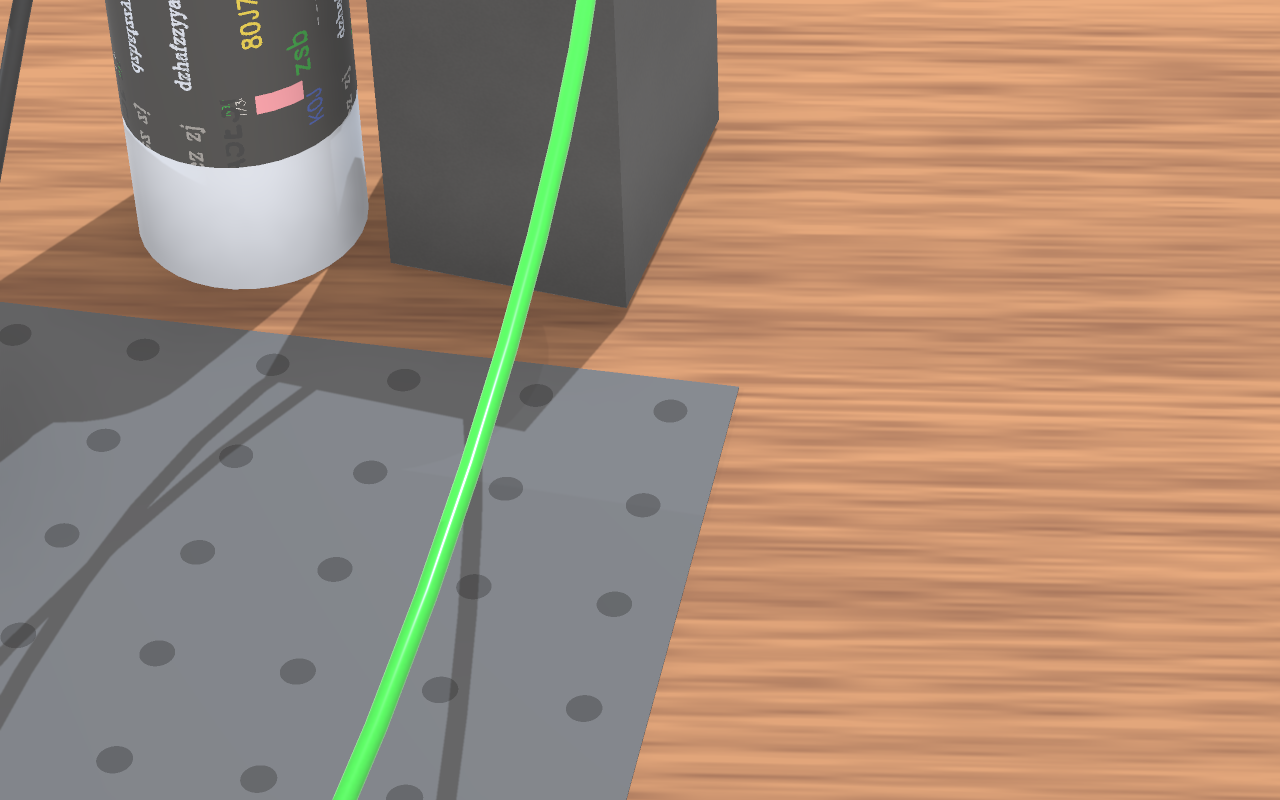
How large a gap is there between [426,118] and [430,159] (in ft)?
0.043

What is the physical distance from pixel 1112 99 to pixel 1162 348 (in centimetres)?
10.0

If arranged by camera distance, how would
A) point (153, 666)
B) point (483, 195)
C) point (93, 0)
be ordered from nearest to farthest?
point (153, 666)
point (483, 195)
point (93, 0)

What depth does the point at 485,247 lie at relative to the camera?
1.020 metres

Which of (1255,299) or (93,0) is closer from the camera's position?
(1255,299)

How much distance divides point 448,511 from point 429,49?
0.291 metres

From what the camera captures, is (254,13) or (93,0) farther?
(93,0)

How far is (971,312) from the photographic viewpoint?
1017 mm

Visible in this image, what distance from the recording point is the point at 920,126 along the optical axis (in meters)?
1.073

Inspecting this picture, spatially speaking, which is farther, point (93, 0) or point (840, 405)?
point (93, 0)

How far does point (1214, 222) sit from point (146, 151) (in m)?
0.273

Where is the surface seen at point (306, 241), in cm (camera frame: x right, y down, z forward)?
(-8.5, -4.0, 102.8)

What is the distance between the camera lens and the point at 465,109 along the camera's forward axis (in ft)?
3.253

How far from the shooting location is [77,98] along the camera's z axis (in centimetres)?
109.3

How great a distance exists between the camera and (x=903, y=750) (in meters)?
0.909

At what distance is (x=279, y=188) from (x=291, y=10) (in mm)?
53

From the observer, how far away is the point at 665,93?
3.332 ft

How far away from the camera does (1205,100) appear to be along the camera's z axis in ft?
3.535

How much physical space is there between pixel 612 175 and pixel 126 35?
0.407ft

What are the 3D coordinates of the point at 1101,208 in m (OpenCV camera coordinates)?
(0.119, -0.050, 1.046)

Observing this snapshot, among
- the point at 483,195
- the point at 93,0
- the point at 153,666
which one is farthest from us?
the point at 93,0

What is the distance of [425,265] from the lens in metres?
1.031

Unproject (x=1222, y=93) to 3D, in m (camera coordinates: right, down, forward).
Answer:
(0.156, -0.082, 1.080)
